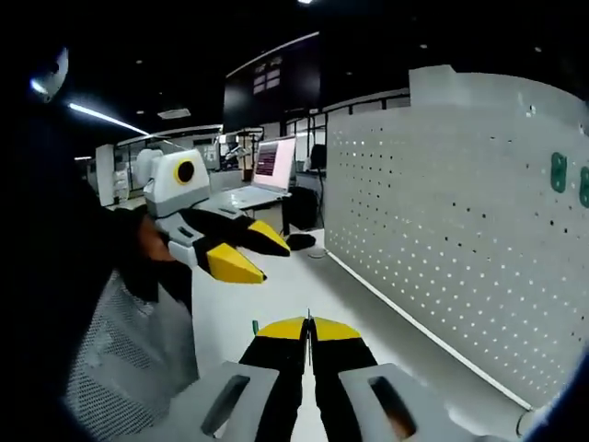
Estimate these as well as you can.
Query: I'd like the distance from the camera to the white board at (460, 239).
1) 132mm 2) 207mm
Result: 2
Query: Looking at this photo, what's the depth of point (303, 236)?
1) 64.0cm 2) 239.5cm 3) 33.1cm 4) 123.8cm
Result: 1
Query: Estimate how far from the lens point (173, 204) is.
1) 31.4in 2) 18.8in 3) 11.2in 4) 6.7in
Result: 4
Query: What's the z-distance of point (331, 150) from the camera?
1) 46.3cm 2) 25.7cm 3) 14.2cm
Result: 1
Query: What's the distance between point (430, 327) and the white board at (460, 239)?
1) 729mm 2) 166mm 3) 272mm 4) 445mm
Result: 2
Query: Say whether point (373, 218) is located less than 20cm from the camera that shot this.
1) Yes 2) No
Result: 2
